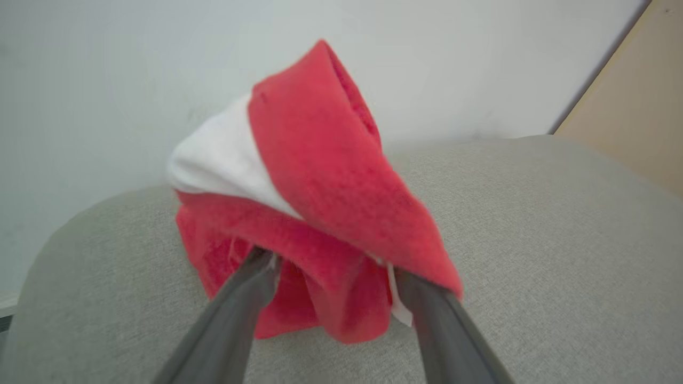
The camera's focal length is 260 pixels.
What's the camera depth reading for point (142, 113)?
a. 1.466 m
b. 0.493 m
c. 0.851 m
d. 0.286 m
d.
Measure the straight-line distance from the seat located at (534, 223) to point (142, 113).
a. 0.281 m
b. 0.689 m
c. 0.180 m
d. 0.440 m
d.
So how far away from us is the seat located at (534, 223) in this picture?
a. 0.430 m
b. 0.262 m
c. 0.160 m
b.
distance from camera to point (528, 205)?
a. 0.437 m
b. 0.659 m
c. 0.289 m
c.
